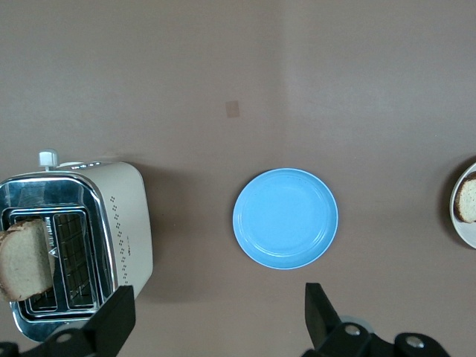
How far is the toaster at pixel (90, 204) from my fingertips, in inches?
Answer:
Around 11.2 in.
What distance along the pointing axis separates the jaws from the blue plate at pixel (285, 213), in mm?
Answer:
Around 392 mm.
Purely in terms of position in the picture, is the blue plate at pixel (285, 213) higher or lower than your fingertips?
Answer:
Higher.
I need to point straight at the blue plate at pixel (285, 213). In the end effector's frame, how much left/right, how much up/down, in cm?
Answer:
Right by 9.6 cm / down by 3.4 cm.
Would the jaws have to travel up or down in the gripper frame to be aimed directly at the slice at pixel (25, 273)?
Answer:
Down.
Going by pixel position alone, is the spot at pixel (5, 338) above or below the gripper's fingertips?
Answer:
Below.
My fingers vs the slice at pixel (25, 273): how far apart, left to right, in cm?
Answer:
Left by 27.2 cm.
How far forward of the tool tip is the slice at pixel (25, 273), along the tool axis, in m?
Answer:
Around 0.204 m.
